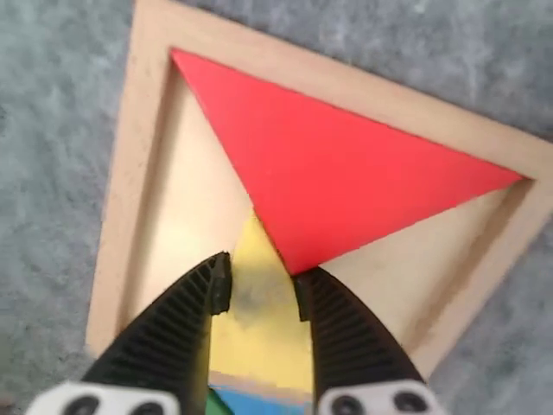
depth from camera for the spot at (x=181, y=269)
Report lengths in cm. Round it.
15 centimeters.
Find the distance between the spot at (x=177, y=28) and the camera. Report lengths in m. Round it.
0.10 meters.
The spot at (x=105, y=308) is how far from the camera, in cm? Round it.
15 centimeters.
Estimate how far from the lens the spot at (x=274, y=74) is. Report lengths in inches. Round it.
4 inches.
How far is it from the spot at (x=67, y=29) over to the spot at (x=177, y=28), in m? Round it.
0.03 meters.
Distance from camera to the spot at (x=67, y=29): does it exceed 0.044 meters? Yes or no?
Yes.
